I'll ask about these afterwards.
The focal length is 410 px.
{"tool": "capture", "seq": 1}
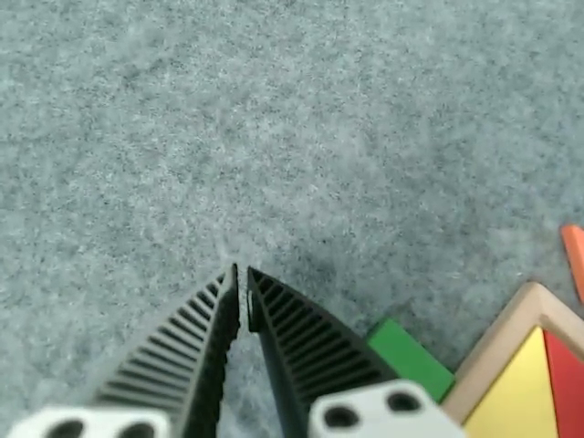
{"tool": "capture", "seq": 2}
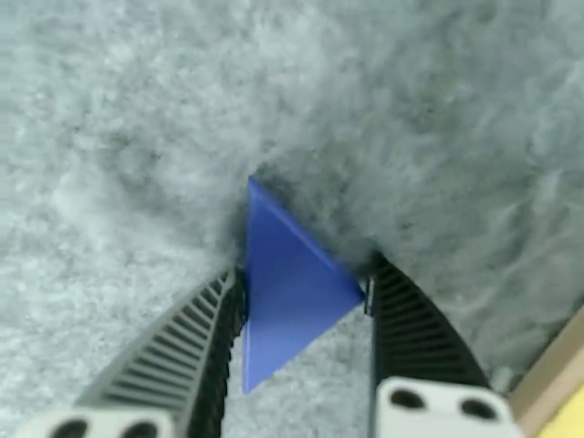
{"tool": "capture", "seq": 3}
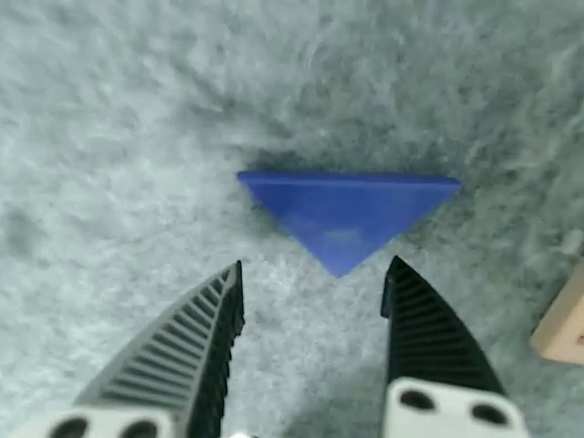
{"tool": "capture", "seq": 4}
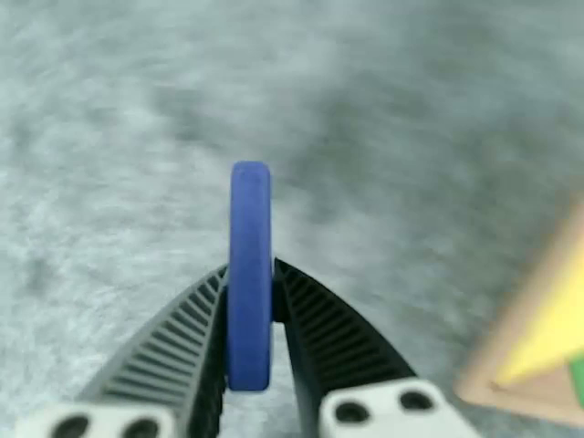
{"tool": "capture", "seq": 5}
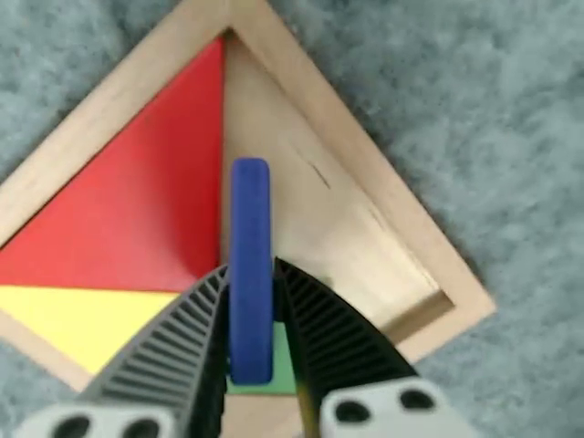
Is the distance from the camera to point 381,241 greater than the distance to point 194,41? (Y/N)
Y.
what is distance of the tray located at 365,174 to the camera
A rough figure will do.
0.11m.
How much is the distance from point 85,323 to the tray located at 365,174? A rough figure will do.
0.10m.
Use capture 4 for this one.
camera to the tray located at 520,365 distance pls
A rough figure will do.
0.18m.
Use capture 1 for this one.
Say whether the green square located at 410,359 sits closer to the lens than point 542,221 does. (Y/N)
Y.
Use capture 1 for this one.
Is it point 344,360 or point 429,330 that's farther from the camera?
Point 429,330.
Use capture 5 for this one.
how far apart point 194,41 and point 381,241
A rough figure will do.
0.08m.
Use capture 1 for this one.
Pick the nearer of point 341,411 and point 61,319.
Point 341,411.
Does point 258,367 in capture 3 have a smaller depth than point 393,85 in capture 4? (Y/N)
N.
